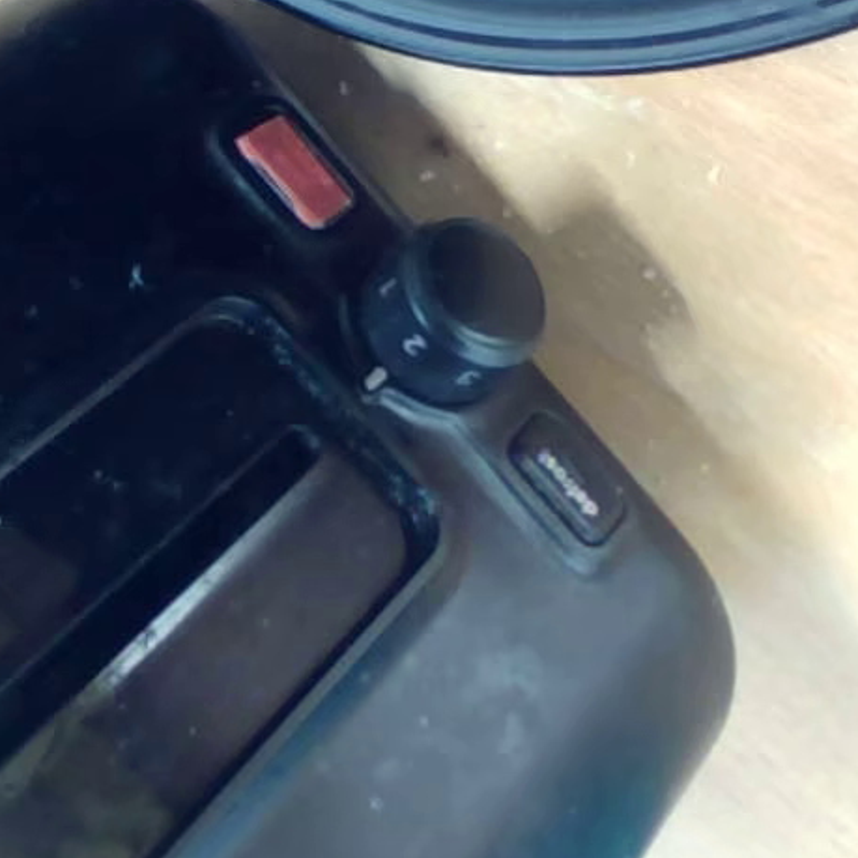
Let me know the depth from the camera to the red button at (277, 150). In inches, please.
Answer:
11.3 in.
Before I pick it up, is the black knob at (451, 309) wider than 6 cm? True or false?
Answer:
False.
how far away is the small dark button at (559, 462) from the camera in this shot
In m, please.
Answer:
0.288 m.
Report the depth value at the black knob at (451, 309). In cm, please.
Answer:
26.7 cm.
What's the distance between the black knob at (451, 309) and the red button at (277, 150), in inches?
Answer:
2.1 in.
